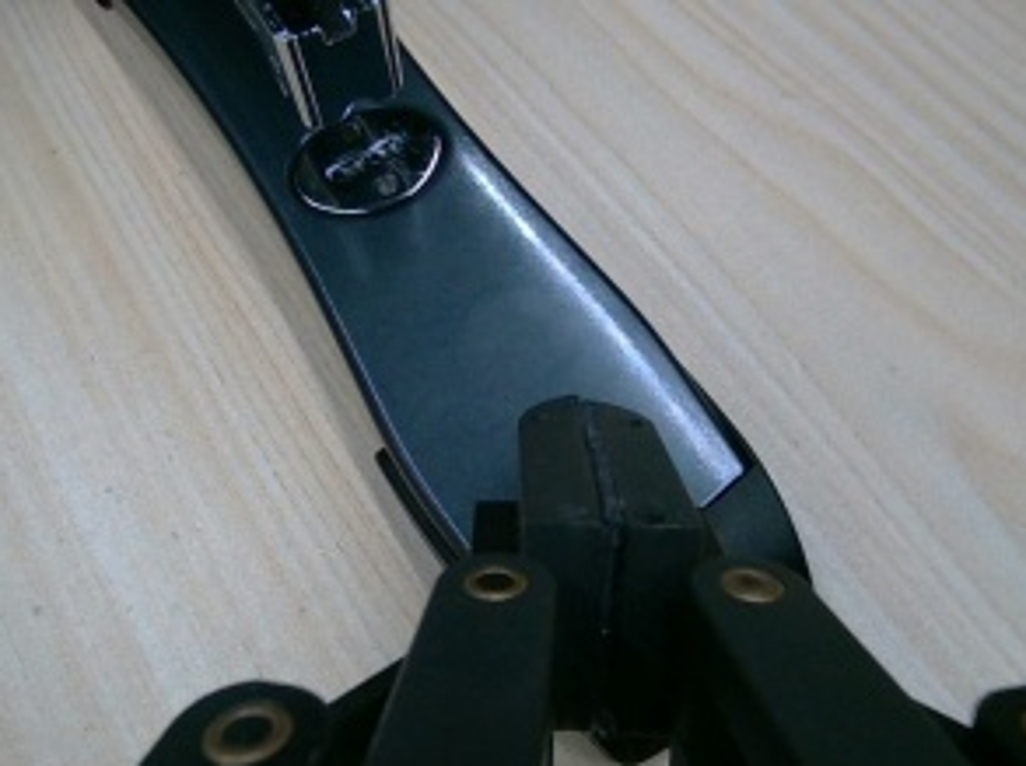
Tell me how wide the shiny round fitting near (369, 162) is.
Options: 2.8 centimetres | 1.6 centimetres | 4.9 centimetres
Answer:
2.8 centimetres
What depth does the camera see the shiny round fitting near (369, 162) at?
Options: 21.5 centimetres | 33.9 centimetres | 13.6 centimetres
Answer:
13.6 centimetres
